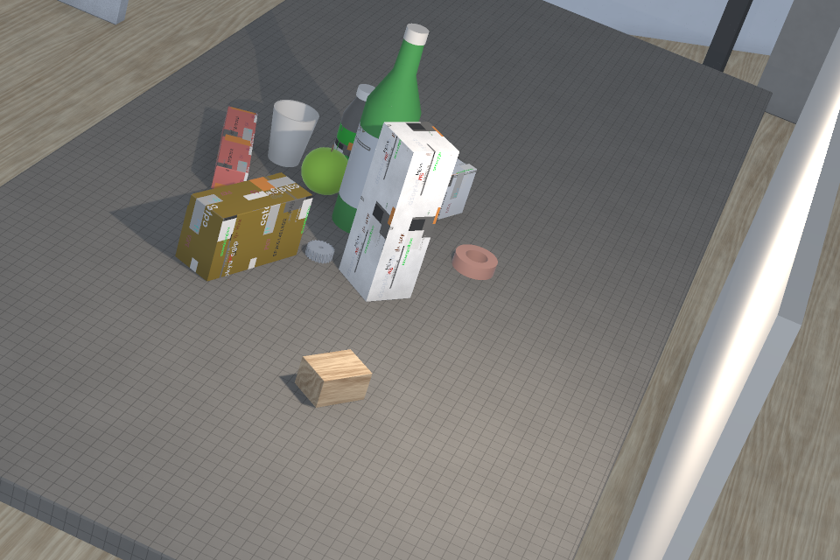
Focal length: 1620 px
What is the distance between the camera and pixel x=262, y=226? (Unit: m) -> 2.05
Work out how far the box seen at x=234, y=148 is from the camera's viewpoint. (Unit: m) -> 2.27
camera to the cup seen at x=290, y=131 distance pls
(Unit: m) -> 2.31
